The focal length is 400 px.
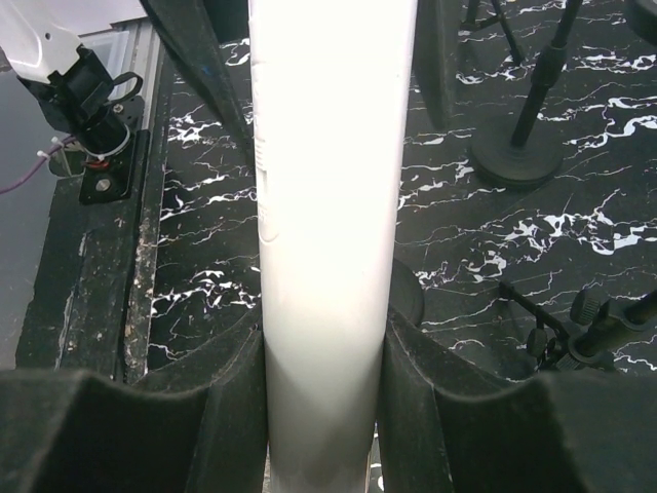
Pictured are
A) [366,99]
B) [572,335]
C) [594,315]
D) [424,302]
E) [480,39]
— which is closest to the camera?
[366,99]

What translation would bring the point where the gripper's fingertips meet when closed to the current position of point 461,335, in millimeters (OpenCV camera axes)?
(132, 64, 247)

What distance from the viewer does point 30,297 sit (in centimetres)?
47.8

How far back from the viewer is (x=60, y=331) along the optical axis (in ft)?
1.48

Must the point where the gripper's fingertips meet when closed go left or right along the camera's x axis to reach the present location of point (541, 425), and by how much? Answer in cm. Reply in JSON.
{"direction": "right", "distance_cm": 2.2}

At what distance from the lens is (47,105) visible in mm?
468

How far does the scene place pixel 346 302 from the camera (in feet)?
0.30

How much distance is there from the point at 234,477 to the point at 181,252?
44.1 cm

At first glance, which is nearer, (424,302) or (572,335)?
(572,335)

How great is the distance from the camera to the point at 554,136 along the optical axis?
48.4 cm

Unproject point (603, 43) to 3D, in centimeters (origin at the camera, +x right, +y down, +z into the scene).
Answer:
(39.0, -29.4, 56.6)

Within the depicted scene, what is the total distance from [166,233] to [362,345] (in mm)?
456

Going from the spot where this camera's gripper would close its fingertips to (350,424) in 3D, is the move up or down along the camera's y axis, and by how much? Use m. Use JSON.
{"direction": "down", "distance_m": 0.025}

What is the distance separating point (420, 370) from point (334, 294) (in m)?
0.02

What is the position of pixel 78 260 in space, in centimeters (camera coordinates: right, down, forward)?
(-31.1, 1.2, 49.5)

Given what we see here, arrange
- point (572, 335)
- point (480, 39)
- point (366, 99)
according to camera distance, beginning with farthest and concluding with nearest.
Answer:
point (480, 39) > point (572, 335) > point (366, 99)

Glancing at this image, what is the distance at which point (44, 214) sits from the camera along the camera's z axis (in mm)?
540

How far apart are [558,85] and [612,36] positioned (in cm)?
13.1

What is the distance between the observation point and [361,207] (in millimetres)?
85

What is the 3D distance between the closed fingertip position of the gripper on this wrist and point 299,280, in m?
0.06

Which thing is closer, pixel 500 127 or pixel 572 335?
pixel 572 335

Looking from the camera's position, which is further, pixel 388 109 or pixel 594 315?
pixel 594 315

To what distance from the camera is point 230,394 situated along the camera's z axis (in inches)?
2.74

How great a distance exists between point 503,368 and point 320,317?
34.4 cm

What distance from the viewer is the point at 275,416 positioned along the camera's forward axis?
0.349ft

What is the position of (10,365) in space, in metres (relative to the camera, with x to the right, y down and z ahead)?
(-0.351, 0.126, 0.439)

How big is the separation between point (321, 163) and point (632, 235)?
1.552ft
